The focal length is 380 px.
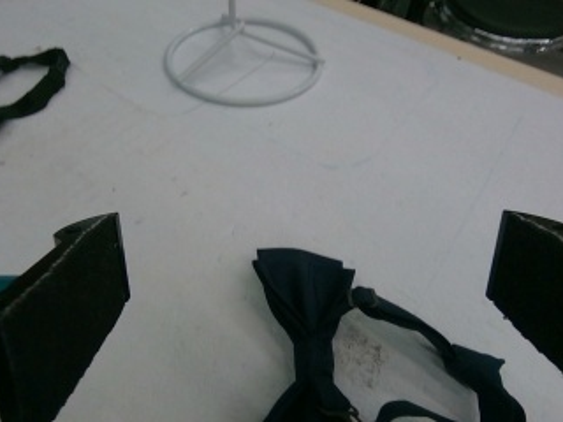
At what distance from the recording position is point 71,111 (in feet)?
0.923

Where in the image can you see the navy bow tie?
(315, 308)

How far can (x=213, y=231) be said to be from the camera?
22.4 centimetres

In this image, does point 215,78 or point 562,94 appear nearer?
point 215,78

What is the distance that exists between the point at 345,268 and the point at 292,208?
0.173ft

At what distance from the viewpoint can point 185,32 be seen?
35.4cm

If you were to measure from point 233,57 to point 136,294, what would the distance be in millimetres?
233

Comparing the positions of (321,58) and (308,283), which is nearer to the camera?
(308,283)

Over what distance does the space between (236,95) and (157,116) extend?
65 mm

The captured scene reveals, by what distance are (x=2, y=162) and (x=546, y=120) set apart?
401 millimetres

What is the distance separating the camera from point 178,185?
0.800 feet

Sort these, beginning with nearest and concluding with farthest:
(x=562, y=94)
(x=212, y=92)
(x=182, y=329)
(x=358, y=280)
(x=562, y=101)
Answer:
(x=182, y=329) < (x=358, y=280) < (x=212, y=92) < (x=562, y=101) < (x=562, y=94)

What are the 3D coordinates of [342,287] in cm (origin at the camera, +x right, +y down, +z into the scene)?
(3.0, 3.8, 19.2)

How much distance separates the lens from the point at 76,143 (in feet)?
0.857

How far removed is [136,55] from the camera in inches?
13.10

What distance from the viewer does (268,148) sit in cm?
27.0

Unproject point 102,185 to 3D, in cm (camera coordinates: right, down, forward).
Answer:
(-11.4, -1.6, 23.9)

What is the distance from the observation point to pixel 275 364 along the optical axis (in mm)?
181
